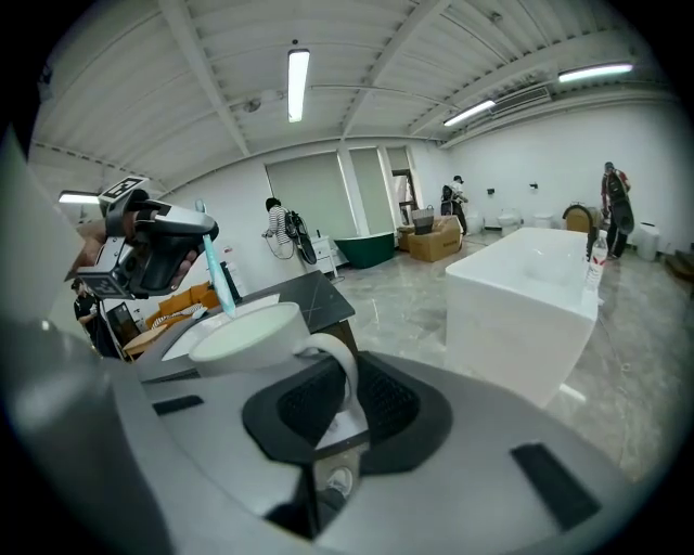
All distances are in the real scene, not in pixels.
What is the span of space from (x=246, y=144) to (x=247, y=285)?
2.723 meters

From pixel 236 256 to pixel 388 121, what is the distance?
4266 millimetres

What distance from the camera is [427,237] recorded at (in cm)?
247.6

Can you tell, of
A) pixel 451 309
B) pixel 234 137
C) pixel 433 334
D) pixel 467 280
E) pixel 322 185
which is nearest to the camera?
pixel 467 280

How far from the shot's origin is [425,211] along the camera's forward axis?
254.0 centimetres

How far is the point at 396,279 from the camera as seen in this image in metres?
2.365

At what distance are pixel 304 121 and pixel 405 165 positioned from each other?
2.706m

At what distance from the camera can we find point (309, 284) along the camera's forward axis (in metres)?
0.625

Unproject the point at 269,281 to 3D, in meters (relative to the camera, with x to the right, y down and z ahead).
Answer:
(-1.724, 0.210, 3.152)

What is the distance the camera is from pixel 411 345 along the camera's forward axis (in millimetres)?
1135

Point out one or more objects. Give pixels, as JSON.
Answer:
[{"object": "mug", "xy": [252, 335]}]

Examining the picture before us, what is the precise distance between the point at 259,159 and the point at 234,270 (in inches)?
86.94

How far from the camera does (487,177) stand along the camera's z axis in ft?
10.184

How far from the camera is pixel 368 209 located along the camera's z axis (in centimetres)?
367.1

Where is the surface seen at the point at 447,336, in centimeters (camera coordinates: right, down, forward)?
(63.0, 44.2, 97.7)

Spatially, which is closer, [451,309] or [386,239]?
[451,309]

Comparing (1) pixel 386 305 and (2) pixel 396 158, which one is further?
(2) pixel 396 158

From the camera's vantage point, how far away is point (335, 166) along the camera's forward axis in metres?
3.274
